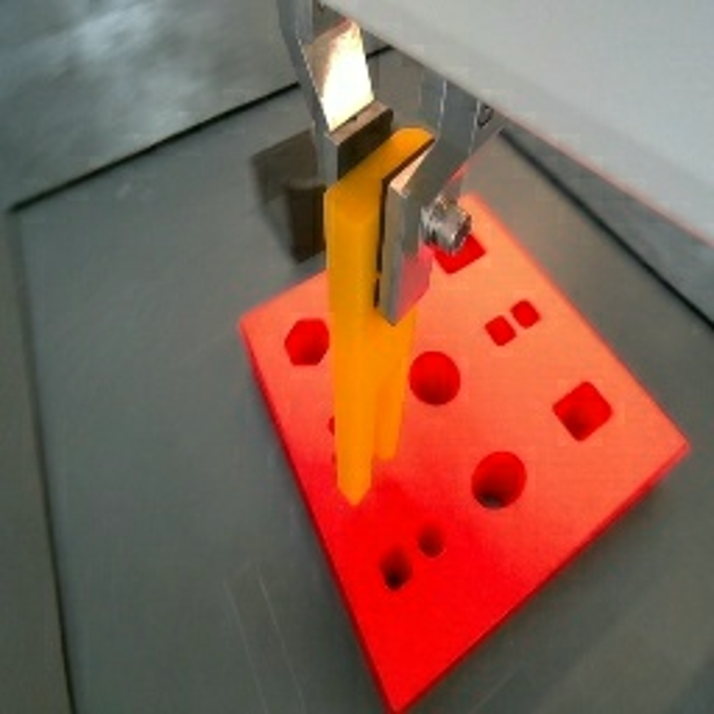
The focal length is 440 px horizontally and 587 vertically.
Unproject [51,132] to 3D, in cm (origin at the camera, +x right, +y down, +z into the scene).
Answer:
(-34.2, -19.7, 49.8)

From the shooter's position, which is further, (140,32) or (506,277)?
(140,32)

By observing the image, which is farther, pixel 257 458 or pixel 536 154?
pixel 536 154

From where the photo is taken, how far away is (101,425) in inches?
14.19

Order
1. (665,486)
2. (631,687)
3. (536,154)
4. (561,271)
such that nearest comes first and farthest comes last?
(631,687)
(665,486)
(561,271)
(536,154)

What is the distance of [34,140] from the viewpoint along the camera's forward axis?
0.49 m

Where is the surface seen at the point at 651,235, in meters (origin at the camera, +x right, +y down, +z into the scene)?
(0.291, -0.090, 0.416)

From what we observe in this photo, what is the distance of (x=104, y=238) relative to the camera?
0.47 meters

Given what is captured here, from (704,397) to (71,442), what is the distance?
20.35 inches

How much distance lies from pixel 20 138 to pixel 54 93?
53 millimetres

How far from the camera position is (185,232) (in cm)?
46.4

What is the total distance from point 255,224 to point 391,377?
0.32m

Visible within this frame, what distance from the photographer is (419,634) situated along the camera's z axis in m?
0.24

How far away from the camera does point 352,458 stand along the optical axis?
20.8cm

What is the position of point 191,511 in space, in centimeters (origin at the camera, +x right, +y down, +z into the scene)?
(-11.7, 8.5, 32.4)

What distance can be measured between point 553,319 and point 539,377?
0.05 metres

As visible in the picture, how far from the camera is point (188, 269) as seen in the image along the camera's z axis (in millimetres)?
440

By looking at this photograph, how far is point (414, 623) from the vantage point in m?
0.24

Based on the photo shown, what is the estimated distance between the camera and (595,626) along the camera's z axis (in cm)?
27.9

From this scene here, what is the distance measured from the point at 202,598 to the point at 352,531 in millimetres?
116

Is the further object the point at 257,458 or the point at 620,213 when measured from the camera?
the point at 620,213

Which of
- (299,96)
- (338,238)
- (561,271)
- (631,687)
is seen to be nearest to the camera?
(338,238)

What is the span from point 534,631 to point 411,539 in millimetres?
98
